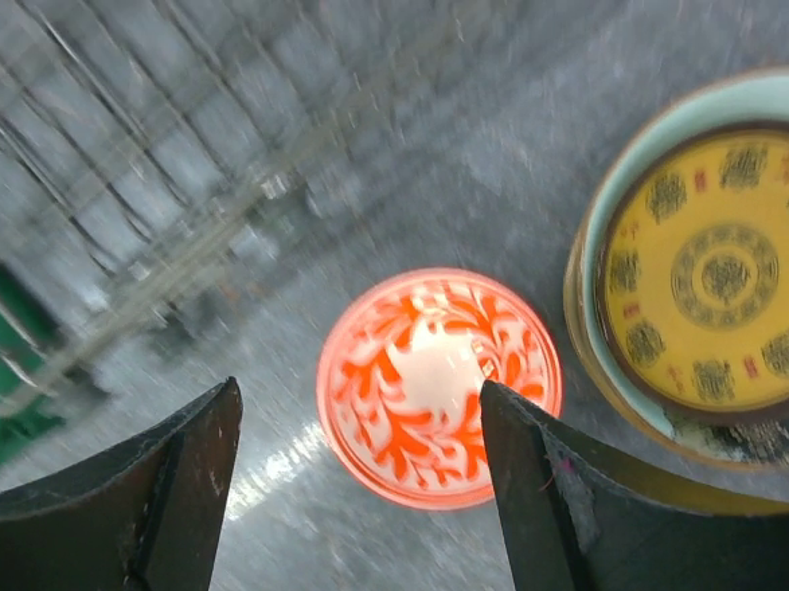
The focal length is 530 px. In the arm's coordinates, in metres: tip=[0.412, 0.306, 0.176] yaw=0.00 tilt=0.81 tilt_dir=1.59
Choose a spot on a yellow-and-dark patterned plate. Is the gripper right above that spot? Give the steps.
Yellow-and-dark patterned plate: at (726, 269)
Spot straight below the gripper: (366, 349)
Error right in the image ≈ 0.186 m
Error up in the image ≈ 0.040 m
Image right, in the arm's axes = (cos(yaw), sin(yaw)) = (cos(0.00), sin(0.00)) = (1.000, 0.000)
Image up, in the arm's axes = (-sin(yaw), cos(yaw)) = (0.000, 1.000)
Move = error right * image right + error up * image up = 0.186 * (1.000, 0.000) + 0.040 * (0.000, 1.000) = (0.186, 0.040) m
New position = tip + move = (0.412, 0.306) + (0.186, 0.040) = (0.598, 0.346) m
Length of the move = sqrt(0.186^2 + 0.040^2) = 0.190 m
Lined up (within 0.02 m)? 0.190 >= 0.02, so no
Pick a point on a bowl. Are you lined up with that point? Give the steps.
Bowl: at (441, 382)
Spot straight below the gripper: (366, 349)
Error right in the image ≈ 0.041 m
Error up in the image ≈ -0.021 m
Image right, in the arm's axes = (cos(yaw), sin(yaw)) = (cos(0.00), sin(0.00)) = (1.000, 0.000)
Image up, in the arm's axes = (-sin(yaw), cos(yaw)) = (0.000, 1.000)
Move = error right * image right + error up * image up = 0.041 * (1.000, 0.000) + (-0.021) * (0.000, 1.000) = (0.041, -0.021) m
New position = tip + move = (0.412, 0.306) + (0.041, -0.021) = (0.453, 0.285) m
Length of the move = sqrt(0.041^2 + (-0.021)^2) = 0.046 m
Lined up (within 0.02 m)? 0.046 >= 0.02, so no
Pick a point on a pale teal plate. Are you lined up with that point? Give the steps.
Pale teal plate: at (612, 229)
Spot straight below the gripper: (366, 349)
Error right in the image ≈ 0.122 m
Error up in the image ≈ 0.060 m
Image right, in the arm's axes = (cos(yaw), sin(yaw)) = (cos(0.00), sin(0.00)) = (1.000, 0.000)
Image up, in the arm's axes = (-sin(yaw), cos(yaw)) = (0.000, 1.000)
Move = error right * image right + error up * image up = 0.122 * (1.000, 0.000) + 0.060 * (0.000, 1.000) = (0.122, 0.060) m
New position = tip + move = (0.412, 0.306) + (0.122, 0.060) = (0.534, 0.366) m
Length of the move = sqrt(0.122^2 + 0.060^2) = 0.136 m
Lined up (within 0.02 m)? 0.136 >= 0.02, so no
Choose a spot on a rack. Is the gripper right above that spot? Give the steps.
Rack: at (143, 203)
Spot straight below the gripper: (366, 349)
Error right in the image ≈ -0.128 m
Error up in the image ≈ 0.081 m
Image right, in the arm's axes = (cos(yaw), sin(yaw)) = (cos(0.00), sin(0.00)) = (1.000, 0.000)
Image up, in the arm's axes = (-sin(yaw), cos(yaw)) = (0.000, 1.000)
Move = error right * image right + error up * image up = -0.128 * (1.000, 0.000) + 0.081 * (0.000, 1.000) = (-0.128, 0.081) m
New position = tip + move = (0.412, 0.306) + (-0.128, 0.081) = (0.284, 0.387) m
Length of the move = sqrt((-0.128)^2 + 0.081^2) = 0.151 m
Lined up (within 0.02 m)? 0.151 >= 0.02, so no
